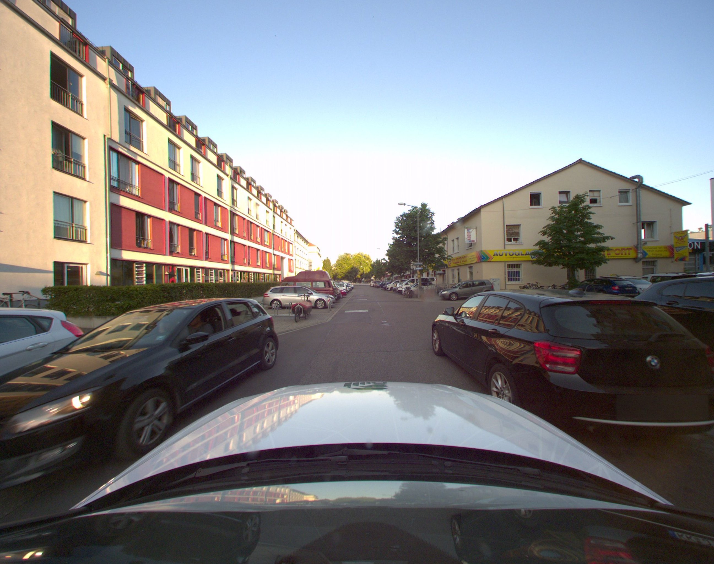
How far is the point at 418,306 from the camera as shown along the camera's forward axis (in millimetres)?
16601

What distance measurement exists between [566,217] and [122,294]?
87.3 ft

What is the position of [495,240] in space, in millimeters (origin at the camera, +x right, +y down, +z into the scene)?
(11934, -3586, 23967)

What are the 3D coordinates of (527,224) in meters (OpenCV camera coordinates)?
(14.86, -4.94, 23.97)

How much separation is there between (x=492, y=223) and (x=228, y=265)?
1114 inches

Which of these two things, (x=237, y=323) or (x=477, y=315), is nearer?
(x=477, y=315)

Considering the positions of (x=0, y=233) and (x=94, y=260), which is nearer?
(x=0, y=233)

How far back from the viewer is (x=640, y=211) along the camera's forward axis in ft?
76.9

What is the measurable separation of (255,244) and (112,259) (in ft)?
74.1

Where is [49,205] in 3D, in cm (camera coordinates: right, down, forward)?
(-1560, -368, 1334)

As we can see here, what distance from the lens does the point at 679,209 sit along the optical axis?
23.8 m

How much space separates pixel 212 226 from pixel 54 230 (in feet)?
48.5

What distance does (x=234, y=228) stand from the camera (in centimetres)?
3309

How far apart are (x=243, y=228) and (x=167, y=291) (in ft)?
83.6

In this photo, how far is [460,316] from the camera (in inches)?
171

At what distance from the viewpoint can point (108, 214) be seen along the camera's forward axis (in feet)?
54.3

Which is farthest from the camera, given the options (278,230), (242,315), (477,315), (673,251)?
(278,230)

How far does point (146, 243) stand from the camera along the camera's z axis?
19680mm

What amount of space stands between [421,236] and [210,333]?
25127mm

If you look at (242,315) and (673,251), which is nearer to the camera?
(242,315)

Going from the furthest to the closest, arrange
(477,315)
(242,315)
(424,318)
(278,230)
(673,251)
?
(278,230) > (673,251) > (424,318) > (242,315) > (477,315)

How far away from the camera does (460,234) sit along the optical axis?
29.5 metres

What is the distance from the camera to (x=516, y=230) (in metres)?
24.2
